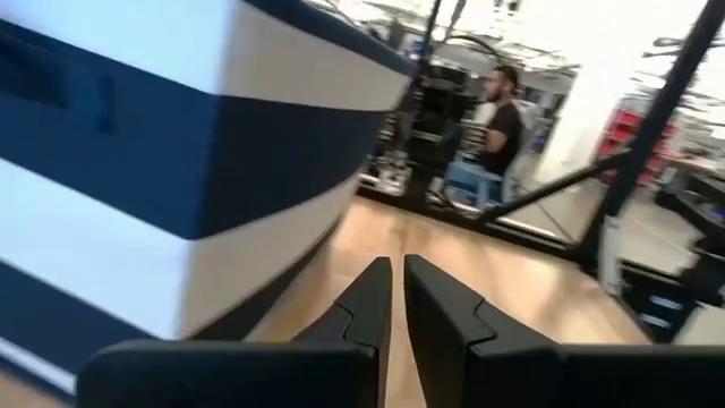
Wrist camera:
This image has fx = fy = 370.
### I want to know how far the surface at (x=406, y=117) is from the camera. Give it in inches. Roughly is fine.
About 22 inches.

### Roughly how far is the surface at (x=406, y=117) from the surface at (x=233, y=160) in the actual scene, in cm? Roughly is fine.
About 44 centimeters apart.

